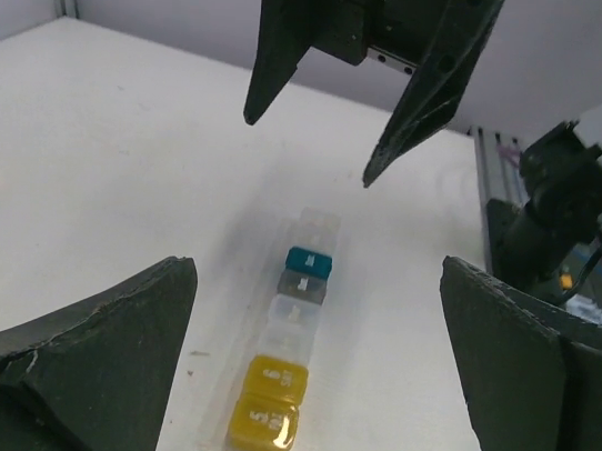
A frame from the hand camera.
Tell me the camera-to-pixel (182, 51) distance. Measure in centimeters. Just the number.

70.6

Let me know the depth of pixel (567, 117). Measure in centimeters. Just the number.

66.6

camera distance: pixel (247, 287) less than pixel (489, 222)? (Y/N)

Y

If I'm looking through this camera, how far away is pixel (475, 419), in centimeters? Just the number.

11.4

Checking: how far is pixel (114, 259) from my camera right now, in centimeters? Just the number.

37.9

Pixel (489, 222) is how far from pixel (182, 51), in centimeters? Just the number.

53.9

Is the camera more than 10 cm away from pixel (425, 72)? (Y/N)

Y

